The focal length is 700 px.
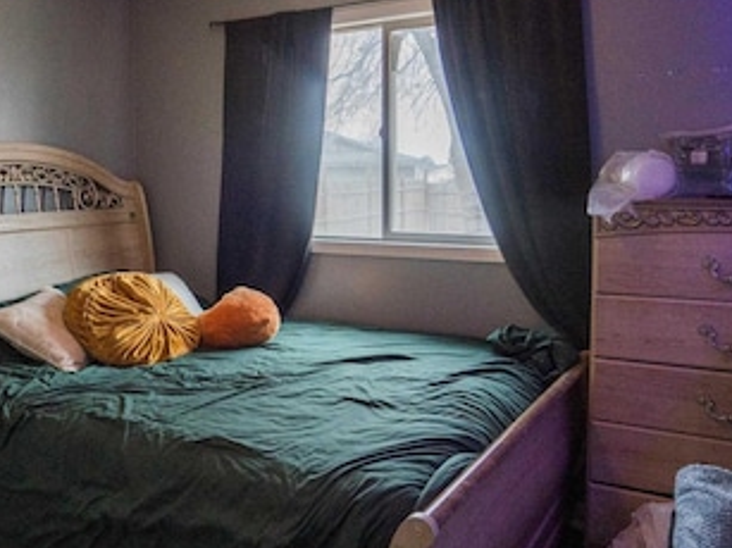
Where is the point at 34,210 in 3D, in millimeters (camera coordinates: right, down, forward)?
(-1606, -302, 3139)

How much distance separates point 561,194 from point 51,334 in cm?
205

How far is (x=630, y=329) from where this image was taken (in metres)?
2.46

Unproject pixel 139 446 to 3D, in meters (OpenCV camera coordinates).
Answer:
(-0.62, 0.47, 1.86)

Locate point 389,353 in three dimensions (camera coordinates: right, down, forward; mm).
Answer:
(68, 295, 2772)

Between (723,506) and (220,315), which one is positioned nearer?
(723,506)

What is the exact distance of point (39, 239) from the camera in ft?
10.2

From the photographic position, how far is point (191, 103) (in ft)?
11.9

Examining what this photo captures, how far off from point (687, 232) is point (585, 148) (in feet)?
2.04

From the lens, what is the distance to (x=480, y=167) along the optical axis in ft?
9.96

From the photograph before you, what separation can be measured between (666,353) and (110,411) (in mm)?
1725

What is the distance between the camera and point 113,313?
2614 mm

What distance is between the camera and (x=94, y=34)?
349cm

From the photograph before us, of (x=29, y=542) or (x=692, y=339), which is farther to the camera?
(x=692, y=339)

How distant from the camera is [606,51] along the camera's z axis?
286 cm

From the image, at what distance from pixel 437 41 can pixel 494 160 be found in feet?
1.94

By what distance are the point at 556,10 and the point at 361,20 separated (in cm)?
87

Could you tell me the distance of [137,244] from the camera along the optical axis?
144 inches

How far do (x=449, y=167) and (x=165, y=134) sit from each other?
1.58 metres

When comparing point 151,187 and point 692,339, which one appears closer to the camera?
point 692,339

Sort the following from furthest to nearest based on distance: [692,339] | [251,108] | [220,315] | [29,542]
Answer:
[251,108], [220,315], [692,339], [29,542]

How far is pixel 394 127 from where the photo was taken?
3.34m

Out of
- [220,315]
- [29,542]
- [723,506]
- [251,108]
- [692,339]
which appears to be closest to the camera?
[723,506]
